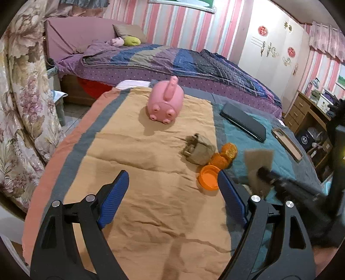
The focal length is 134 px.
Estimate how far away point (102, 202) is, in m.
0.068
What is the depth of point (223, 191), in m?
0.097
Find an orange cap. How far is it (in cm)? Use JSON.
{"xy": [208, 178], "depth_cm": 19.2}
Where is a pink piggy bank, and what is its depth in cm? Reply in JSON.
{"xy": [166, 103], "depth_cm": 24.7}
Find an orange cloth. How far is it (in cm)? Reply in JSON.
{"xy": [140, 172], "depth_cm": 18.2}
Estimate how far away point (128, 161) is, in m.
0.190
